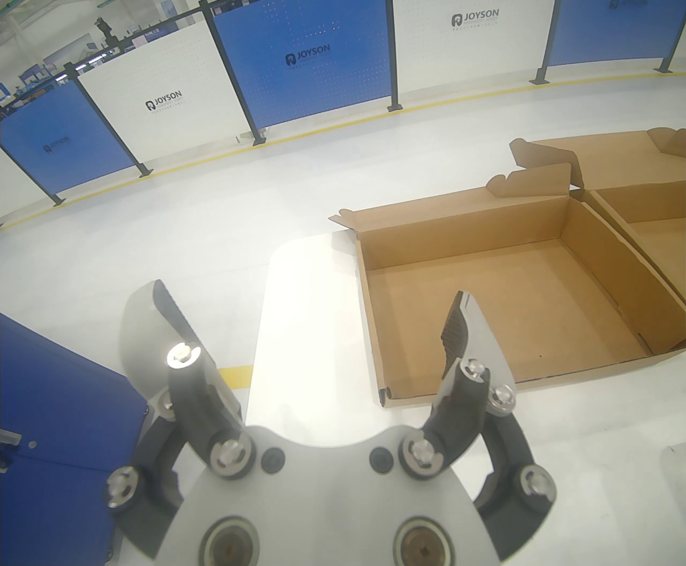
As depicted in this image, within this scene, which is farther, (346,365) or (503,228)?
(503,228)

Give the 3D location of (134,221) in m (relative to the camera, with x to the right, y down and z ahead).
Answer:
(-1.826, -0.576, 2.301)

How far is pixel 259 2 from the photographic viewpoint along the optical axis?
1952 millimetres

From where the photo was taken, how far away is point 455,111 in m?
2.318

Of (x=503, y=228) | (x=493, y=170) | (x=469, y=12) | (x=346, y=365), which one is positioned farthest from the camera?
(x=469, y=12)

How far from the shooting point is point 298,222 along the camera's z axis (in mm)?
1741

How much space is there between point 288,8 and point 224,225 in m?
1.920

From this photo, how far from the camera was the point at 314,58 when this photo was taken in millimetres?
2294

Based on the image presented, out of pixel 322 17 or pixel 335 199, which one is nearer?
pixel 335 199

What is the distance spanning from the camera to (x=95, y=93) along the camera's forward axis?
236.6cm

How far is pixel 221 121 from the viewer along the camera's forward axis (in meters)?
2.727

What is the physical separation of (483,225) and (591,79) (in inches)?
147.11

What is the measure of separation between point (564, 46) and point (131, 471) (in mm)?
3939

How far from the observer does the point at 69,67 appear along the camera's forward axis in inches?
85.29

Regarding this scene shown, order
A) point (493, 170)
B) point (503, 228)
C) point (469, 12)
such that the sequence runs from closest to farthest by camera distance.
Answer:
point (503, 228)
point (493, 170)
point (469, 12)

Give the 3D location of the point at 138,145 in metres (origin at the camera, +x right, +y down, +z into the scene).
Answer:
(-2.241, -1.600, 2.845)

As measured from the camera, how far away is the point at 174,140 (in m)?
2.840

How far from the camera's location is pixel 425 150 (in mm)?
1982

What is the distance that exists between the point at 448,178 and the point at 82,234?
335.1 cm

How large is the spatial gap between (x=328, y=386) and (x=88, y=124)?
13.019 feet

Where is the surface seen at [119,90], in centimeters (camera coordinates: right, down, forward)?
(-213.5, -194.0, 238.3)

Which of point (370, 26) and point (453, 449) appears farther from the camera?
point (370, 26)

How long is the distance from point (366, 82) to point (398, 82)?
1.085 ft
